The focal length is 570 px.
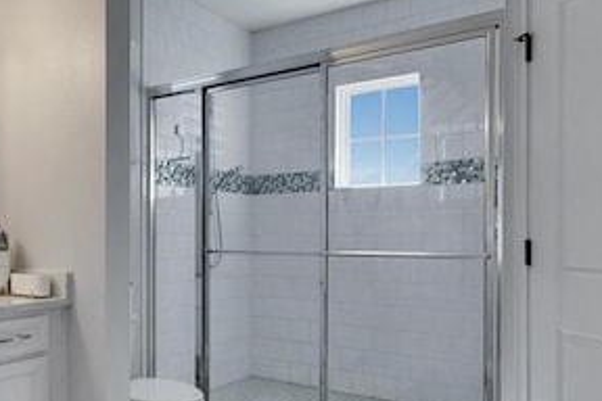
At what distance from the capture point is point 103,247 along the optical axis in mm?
2008

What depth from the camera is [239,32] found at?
170 inches

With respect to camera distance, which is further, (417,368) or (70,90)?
(417,368)

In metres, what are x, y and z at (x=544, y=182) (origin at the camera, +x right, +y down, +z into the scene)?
(0.81, -0.06, 2.13)

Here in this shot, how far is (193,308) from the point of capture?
11.4 ft

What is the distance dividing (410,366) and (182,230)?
165 cm

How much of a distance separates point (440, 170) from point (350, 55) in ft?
3.33

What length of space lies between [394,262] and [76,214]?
2.17m

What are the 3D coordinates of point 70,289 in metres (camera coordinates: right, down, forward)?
(-0.90, 0.35, 2.08)

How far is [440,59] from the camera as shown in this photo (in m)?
3.49

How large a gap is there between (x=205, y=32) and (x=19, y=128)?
1923mm

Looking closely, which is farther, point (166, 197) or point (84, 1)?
point (166, 197)

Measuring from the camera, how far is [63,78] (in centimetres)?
214

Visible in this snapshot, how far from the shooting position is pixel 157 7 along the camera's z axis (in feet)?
11.4

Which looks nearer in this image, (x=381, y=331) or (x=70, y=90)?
(x=70, y=90)

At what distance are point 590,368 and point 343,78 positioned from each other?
2111 millimetres

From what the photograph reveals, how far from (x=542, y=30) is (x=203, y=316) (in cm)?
228

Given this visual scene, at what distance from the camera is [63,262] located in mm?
2116

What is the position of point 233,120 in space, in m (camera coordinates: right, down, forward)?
(-0.48, -0.53, 3.79)

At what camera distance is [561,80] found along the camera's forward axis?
2084mm

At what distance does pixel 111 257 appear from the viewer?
203cm
